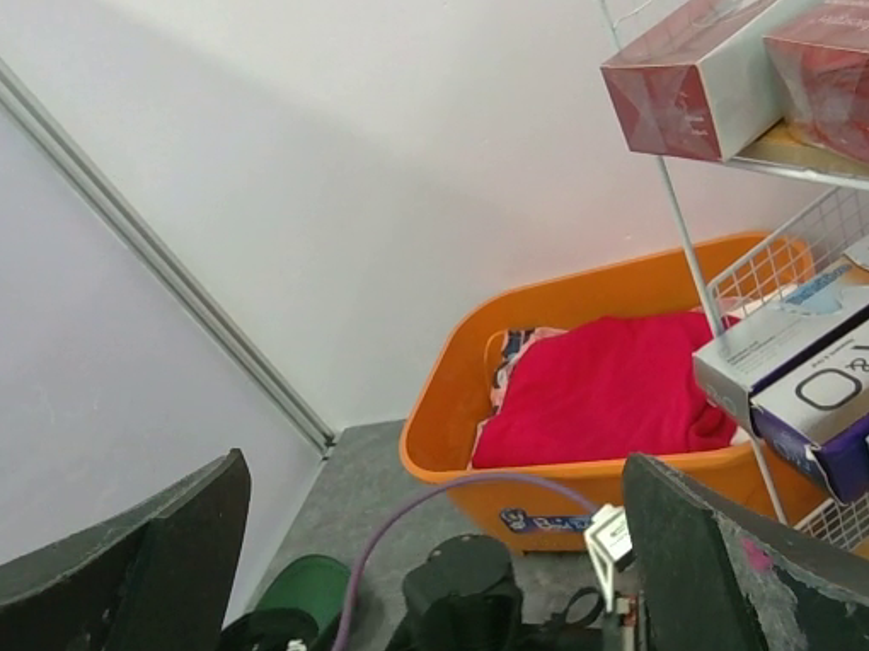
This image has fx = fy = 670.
<question>Estimate the distance from the fingertips to the box at pixel (x=868, y=70).</question>
<answer>159 mm</answer>
